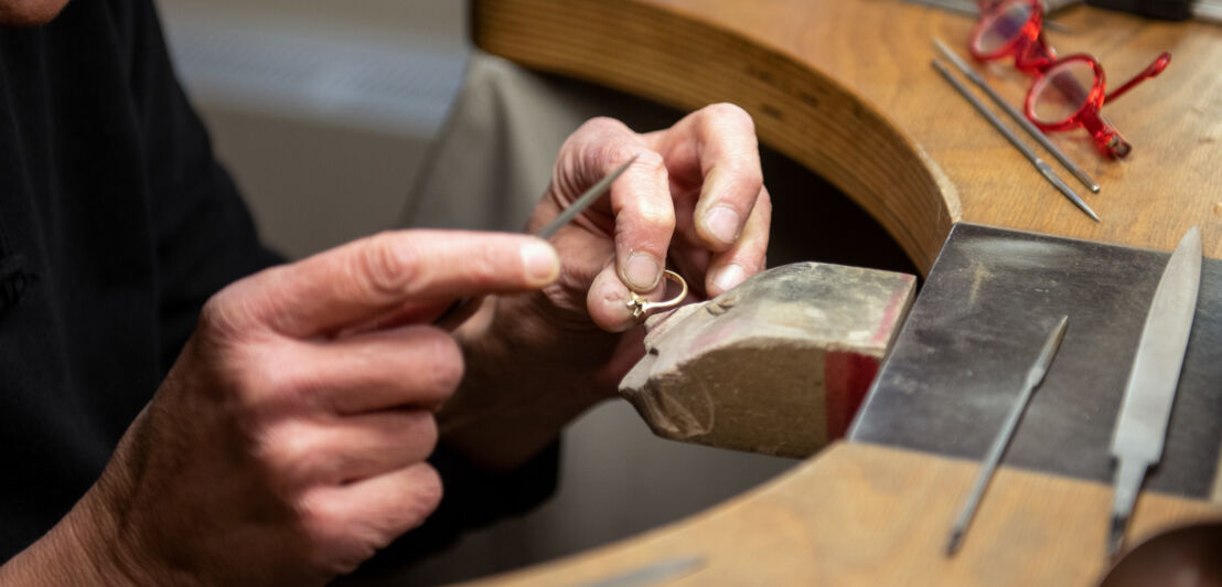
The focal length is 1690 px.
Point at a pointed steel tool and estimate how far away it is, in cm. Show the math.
Location: (1154, 381)
Endpoints: (1110, 552), (1192, 226)
Size in the image = √((1192 − 1110)² + (552 − 226)²) = 336 px
True size ≈ 11.7 cm
Depth = focal length × true size ÷ size in the image = 1690 × 11.7 ÷ 336 = 58.8 cm
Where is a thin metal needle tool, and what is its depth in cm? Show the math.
Location: (1005, 436)
Endpoints: (946, 553), (1065, 316)
Size in the image = √((1065 − 946)² + (553 − 316)²) = 265 px
True size ≈ 8.8 cm
Depth = focal length × true size ÷ size in the image = 1690 × 8.8 ÷ 265 = 56.1 cm
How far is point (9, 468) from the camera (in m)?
0.792
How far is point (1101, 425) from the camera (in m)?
0.575
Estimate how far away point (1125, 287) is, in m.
0.657
